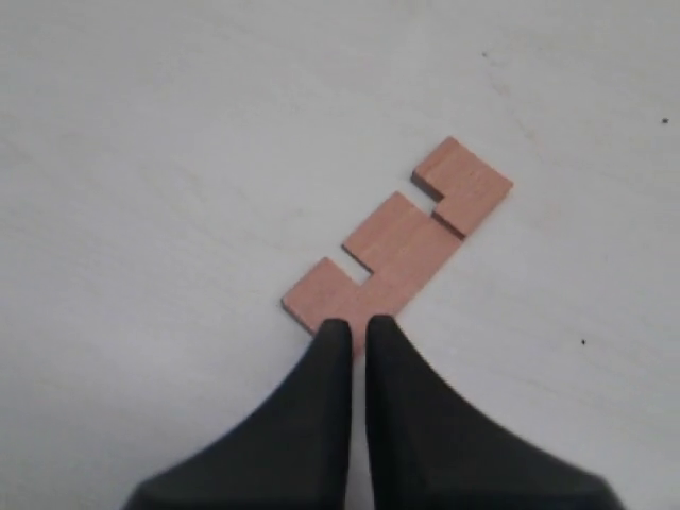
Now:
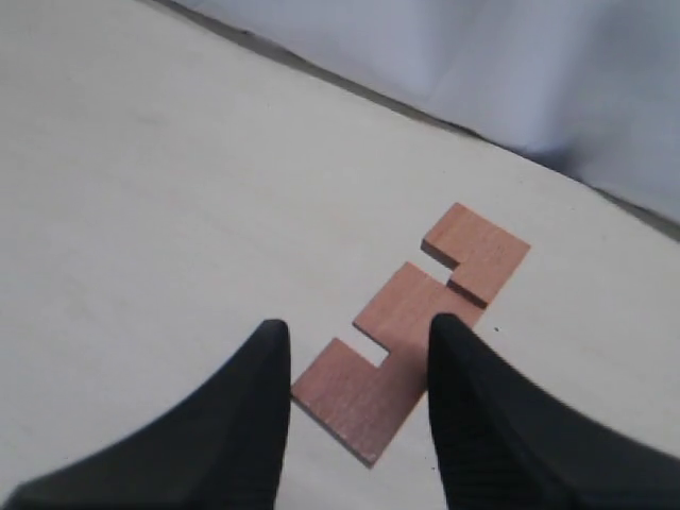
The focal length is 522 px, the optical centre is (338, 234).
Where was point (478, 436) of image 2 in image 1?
on the gripper
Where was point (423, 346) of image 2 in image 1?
moved
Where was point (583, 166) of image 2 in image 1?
out of view
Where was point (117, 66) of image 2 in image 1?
out of view
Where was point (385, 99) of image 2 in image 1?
out of view
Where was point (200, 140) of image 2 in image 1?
out of view
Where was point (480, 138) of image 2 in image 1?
out of view
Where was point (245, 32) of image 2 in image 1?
out of view
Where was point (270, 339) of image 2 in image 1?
on the gripper
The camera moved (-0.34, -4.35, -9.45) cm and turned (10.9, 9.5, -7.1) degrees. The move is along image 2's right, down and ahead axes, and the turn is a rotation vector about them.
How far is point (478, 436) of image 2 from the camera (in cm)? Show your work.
Same point in image 1: it moves with the camera, so can't triangulate
Depth by eye ≈ 8.1 cm
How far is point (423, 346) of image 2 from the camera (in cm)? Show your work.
Same point in image 1: it moved, so can't triangulate
Depth by eye ≈ 13.2 cm
